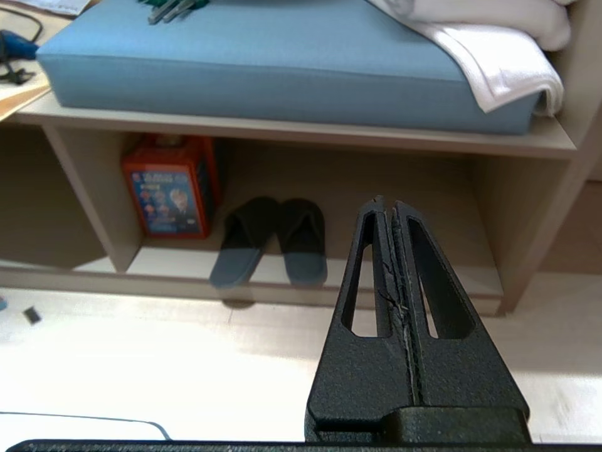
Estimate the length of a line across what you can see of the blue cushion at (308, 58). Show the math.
Physical size ≈ 57.4 cm
Endpoints: (46, 43), (459, 68)
Size in pixels = sqrt((459 - 46)^2 + (68 - 43)^2) = 414 px
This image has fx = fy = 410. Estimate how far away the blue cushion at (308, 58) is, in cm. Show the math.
Depth = focal length * physical size / size in pixels = 410 * 57.4 / 414 = 56.8 cm
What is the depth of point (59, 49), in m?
0.552
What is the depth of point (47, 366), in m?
0.742
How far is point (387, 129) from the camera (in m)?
0.608
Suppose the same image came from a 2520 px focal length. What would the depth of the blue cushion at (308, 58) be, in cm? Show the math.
Depth = focal length * physical size / size in pixels = 2520 * 57.4 / 414 = 349.4 cm
